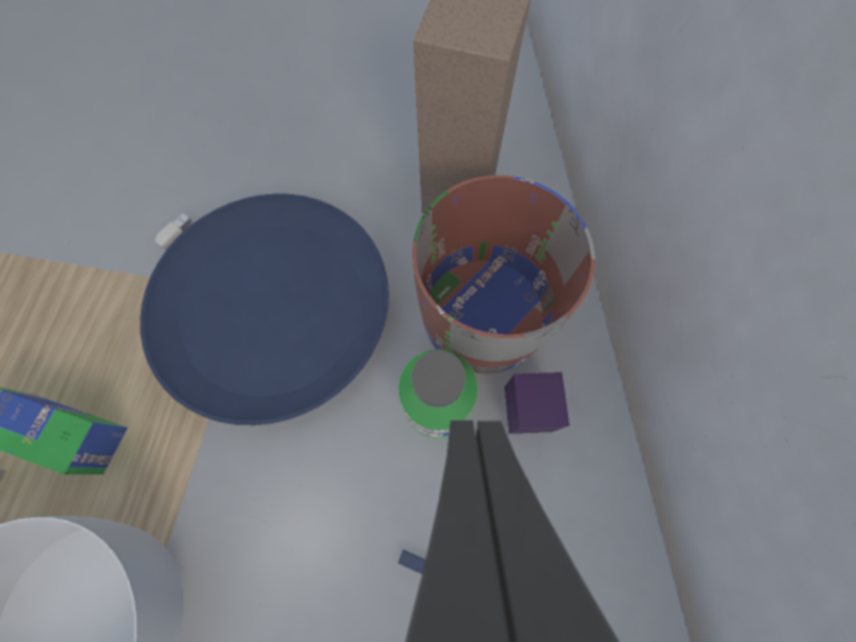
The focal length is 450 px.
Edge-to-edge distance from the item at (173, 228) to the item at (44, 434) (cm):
14.5cm
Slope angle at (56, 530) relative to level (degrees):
78 deg
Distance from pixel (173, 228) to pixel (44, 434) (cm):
18.3cm
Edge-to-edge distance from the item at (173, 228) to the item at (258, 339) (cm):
1.2cm
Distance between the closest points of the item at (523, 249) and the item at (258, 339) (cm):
2.6cm
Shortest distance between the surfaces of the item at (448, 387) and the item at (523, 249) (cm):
0.6cm
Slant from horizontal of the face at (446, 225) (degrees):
89 deg
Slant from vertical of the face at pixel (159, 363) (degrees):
50 deg
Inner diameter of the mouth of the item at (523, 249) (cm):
10.4cm
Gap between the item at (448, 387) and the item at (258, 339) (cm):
3.7cm
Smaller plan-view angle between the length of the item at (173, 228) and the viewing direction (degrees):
40 deg
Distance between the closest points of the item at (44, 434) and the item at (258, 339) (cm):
4.1cm
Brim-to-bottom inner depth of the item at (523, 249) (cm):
10.8cm
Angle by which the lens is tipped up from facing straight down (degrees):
19 deg
